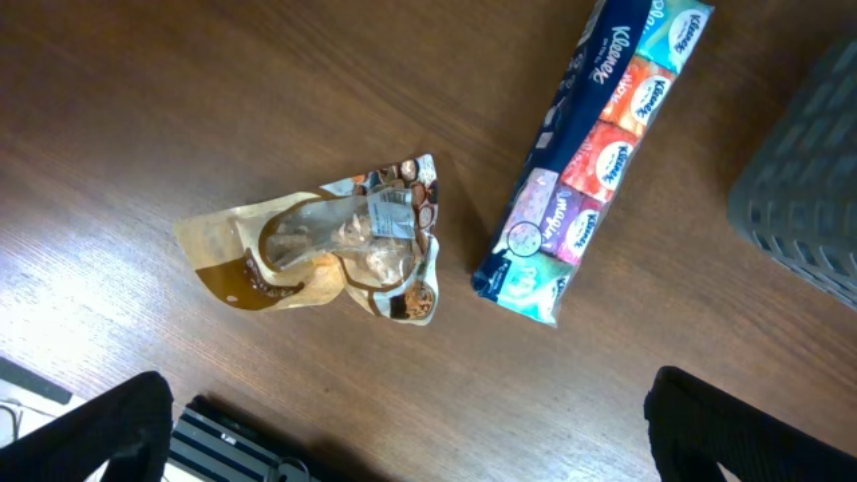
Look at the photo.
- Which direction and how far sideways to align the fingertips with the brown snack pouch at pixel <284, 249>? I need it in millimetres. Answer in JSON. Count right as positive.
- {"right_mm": -120}
